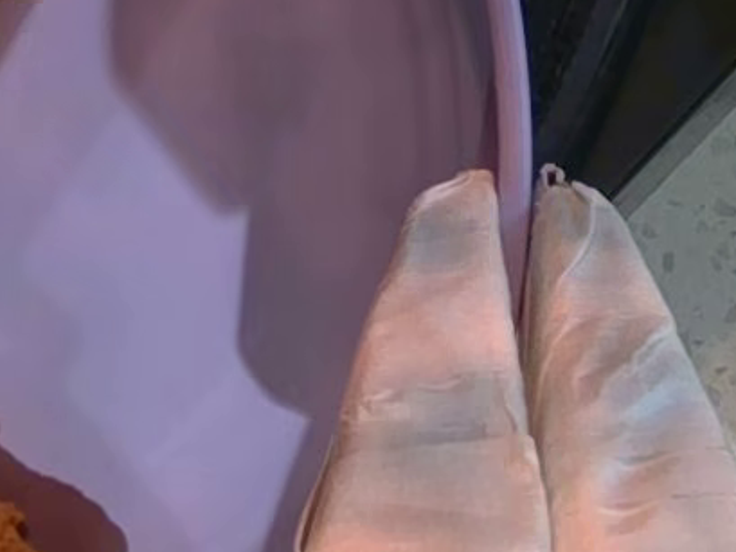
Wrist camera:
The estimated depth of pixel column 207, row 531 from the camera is 0.184m.
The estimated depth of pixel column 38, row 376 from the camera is 0.191m.
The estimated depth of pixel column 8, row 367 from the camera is 0.192m.
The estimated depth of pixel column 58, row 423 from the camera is 0.190m.
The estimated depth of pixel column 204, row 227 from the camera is 0.176m.
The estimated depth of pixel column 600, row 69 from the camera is 0.140m.
